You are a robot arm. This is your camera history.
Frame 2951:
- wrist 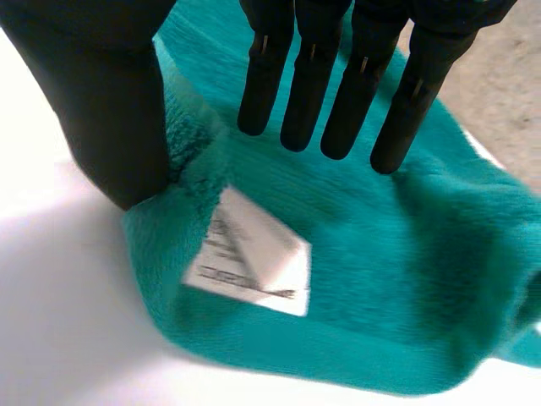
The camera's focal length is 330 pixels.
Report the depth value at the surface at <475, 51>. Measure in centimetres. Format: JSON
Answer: {"value_cm": 62.0}
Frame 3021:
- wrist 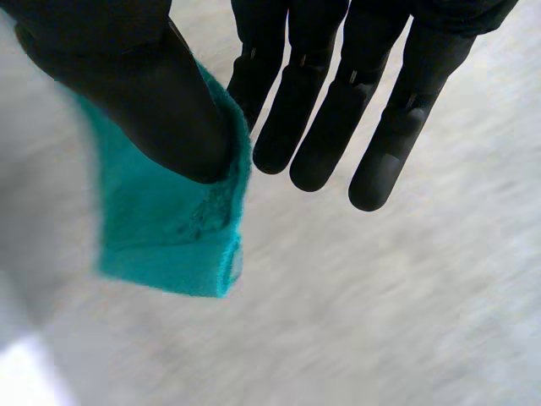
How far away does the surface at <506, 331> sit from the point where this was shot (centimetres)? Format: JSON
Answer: {"value_cm": 60.7}
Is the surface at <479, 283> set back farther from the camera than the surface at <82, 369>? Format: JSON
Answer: {"value": true}
